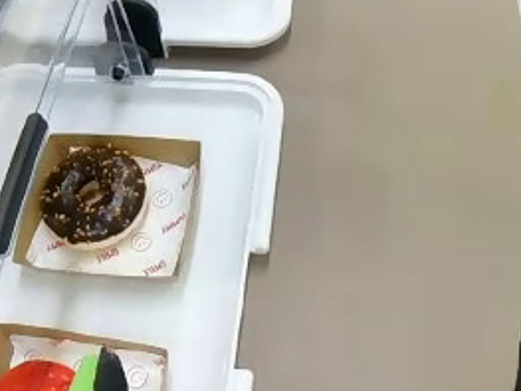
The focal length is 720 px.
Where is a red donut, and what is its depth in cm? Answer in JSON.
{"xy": [36, 384], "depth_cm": 50.0}
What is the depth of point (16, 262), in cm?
56.8
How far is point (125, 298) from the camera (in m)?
0.57
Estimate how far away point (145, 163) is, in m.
0.64
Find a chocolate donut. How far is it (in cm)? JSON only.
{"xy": [94, 193], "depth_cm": 60.0}
